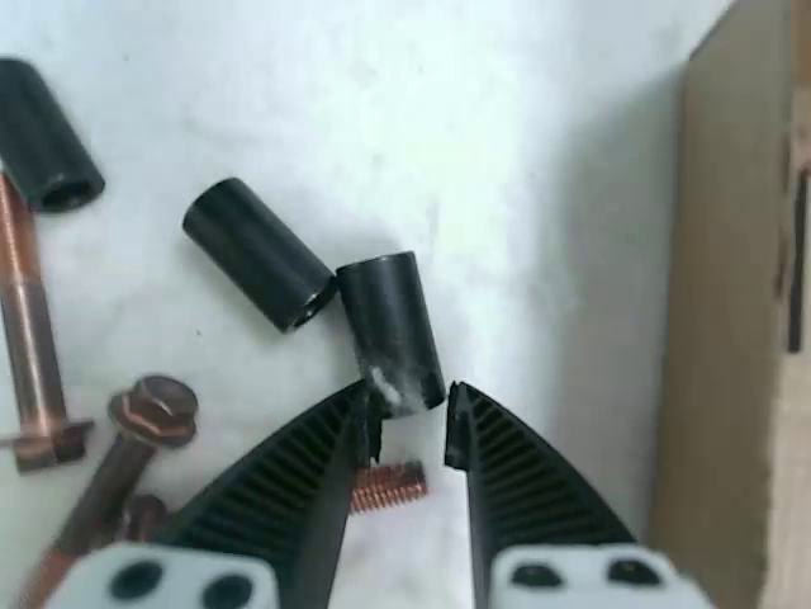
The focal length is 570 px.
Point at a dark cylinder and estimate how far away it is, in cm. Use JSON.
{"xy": [382, 288], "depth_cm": 14.2}
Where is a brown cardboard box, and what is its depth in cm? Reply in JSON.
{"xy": [730, 519], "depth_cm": 12.9}
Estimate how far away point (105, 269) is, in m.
0.162
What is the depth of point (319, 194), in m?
0.164
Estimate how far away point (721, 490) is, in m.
0.134
